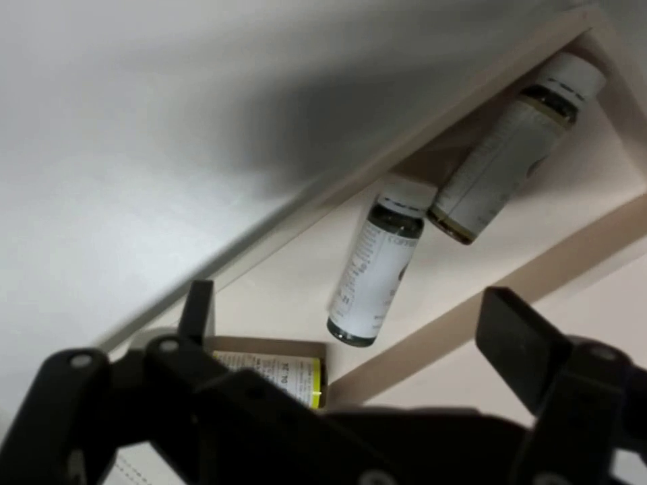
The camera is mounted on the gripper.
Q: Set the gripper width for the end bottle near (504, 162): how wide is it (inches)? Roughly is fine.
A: About 1 inch across.
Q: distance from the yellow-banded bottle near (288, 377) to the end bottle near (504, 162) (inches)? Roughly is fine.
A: Around 5 inches.
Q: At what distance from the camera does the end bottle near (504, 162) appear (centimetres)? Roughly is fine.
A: Looks like 19 centimetres.
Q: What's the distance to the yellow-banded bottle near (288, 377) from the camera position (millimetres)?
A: The yellow-banded bottle near (288, 377) sits about 240 millimetres away.
